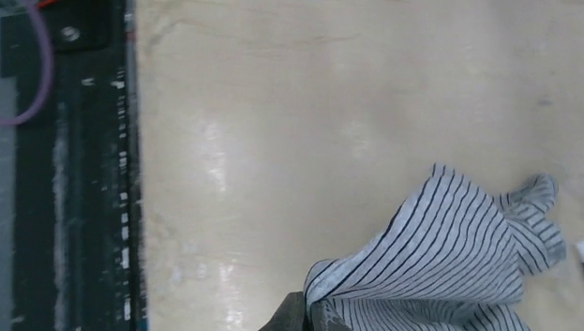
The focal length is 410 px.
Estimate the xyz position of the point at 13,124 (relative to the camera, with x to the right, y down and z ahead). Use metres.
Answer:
(-0.272, -0.040, 0.415)

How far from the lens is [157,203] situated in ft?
1.261

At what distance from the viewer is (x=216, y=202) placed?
14.77 inches

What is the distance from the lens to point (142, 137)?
400 mm

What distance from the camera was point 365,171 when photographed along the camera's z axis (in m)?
0.358

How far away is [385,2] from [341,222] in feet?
0.690

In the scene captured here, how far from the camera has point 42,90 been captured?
0.413 m

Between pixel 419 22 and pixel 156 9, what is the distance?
0.259 m

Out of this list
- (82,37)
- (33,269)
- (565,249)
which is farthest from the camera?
(82,37)

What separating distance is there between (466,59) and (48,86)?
0.399 metres

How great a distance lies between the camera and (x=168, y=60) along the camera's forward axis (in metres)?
0.411

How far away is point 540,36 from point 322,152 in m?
0.221

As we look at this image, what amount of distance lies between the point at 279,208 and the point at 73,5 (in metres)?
0.295

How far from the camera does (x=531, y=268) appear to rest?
0.995 feet

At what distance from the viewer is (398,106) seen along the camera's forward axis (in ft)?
1.197

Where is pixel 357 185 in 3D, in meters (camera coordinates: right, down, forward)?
(0.058, 0.018, 0.357)

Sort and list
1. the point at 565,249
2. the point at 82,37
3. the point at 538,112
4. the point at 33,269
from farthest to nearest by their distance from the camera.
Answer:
the point at 82,37
the point at 33,269
the point at 538,112
the point at 565,249

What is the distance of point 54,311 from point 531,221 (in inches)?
16.32

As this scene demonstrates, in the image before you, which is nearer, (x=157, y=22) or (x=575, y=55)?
(x=575, y=55)

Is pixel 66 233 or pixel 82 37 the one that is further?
pixel 82 37

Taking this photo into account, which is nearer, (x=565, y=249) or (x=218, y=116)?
(x=565, y=249)

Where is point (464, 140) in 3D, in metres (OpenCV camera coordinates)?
(0.151, -0.022, 0.350)

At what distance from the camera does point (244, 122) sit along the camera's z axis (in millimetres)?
386
